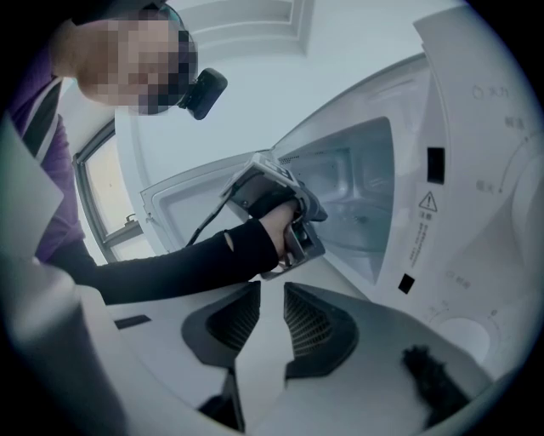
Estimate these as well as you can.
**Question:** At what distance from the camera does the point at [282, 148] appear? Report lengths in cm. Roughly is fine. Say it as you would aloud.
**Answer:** Twenty-five centimetres

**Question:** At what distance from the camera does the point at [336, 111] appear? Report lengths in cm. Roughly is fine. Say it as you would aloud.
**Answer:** Ten centimetres

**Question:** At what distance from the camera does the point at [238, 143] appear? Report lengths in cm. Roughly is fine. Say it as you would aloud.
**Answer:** Forty-nine centimetres

